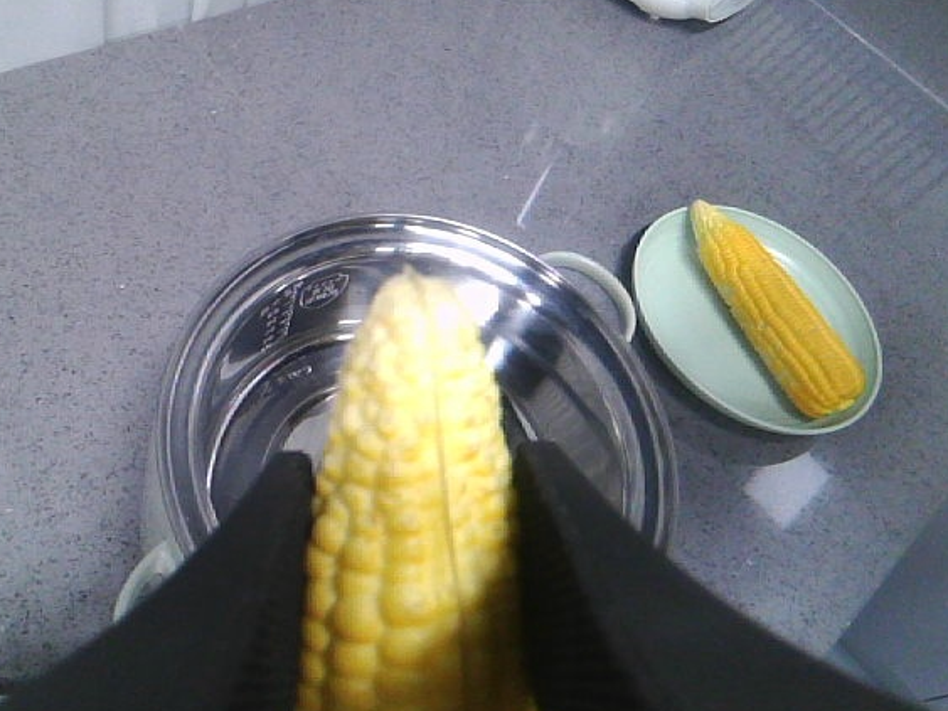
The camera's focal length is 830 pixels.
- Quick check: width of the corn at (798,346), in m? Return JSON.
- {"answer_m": 0.047}
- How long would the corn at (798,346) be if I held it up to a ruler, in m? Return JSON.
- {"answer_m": 0.185}
